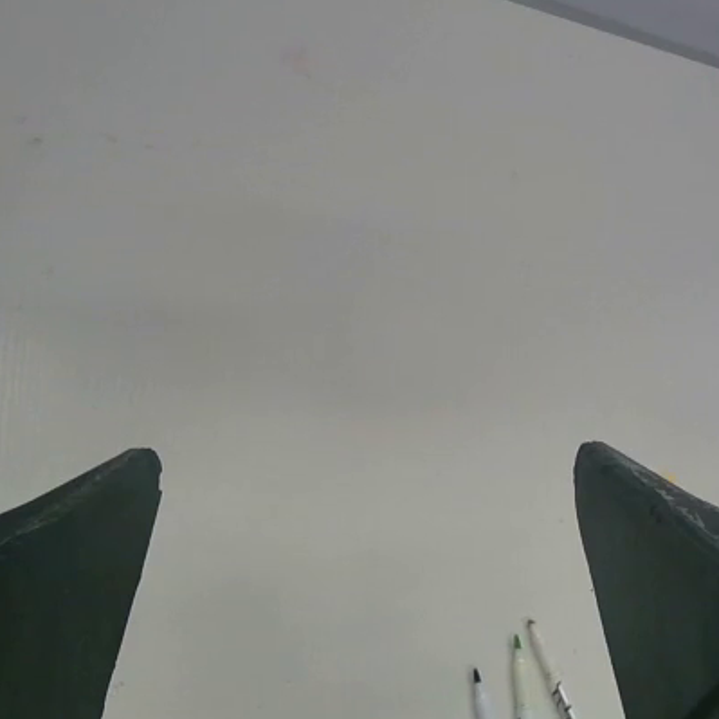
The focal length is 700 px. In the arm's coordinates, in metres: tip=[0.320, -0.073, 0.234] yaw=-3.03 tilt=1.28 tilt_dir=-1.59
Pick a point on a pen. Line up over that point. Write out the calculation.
Pen: pixel (557, 691)
Where the gripper would land: (201, 569)
Offset right in the picture: about 0.193 m
Offset up in the picture: about -0.056 m
Picture right, in the arm's axes = (cos(yaw), sin(yaw)) = (cos(-3.03), sin(-3.03)) = (-0.994, -0.111)
Picture up, in the arm's axes = (-sin(yaw), cos(yaw)) = (0.111, -0.994)
Move = offset right * picture right + offset up * picture up = 0.193 * (-0.994, -0.111) + (-0.056) * (0.111, -0.994) = (-0.198, 0.034) m
New position = tip + move = (0.320, -0.073) + (-0.198, 0.034) = (0.122, -0.039) m
Length of the move = sqrt((-0.198)^2 + 0.034^2) = 0.201 m
Lined up already (within 0.02 m)? 0.201 >= 0.02, so no
